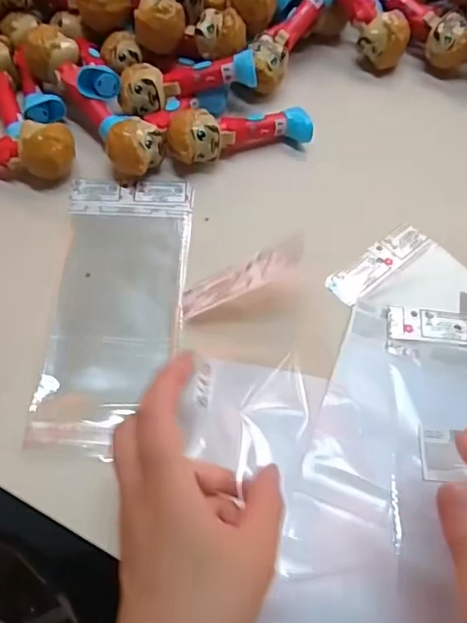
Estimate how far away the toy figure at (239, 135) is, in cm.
46.1
